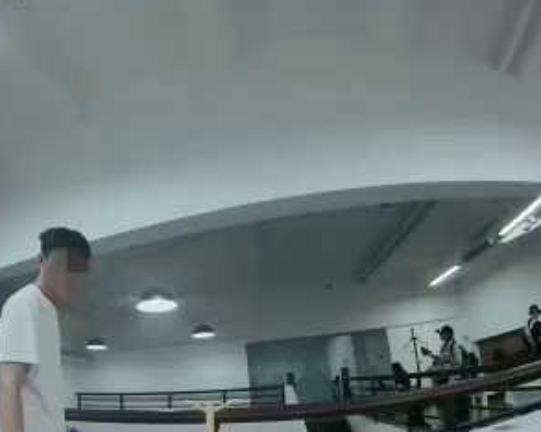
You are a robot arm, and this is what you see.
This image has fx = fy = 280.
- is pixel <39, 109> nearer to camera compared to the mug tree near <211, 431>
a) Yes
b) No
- b
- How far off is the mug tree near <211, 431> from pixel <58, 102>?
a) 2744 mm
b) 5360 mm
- a
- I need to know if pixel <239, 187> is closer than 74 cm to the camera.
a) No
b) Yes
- a
